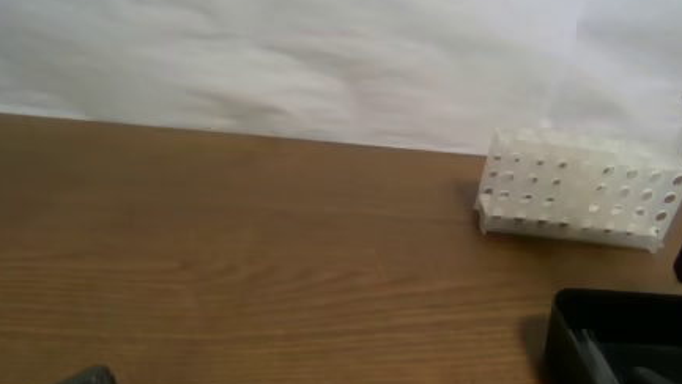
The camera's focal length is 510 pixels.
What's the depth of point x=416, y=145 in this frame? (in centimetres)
It's roughly 65 centimetres from the lens.
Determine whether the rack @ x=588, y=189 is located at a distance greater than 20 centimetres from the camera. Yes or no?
Yes
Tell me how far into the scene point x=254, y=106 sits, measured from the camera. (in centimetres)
Roughly 63 centimetres.
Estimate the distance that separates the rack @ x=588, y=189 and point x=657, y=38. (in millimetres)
256 millimetres or so.
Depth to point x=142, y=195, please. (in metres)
Roughly 0.49 metres from the viewpoint.
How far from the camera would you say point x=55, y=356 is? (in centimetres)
Maybe 31 centimetres.
